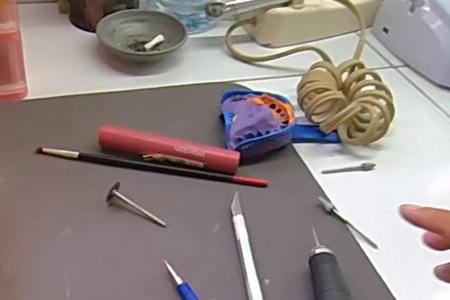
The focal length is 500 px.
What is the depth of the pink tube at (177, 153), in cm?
37.3
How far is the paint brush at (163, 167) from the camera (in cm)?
37.1
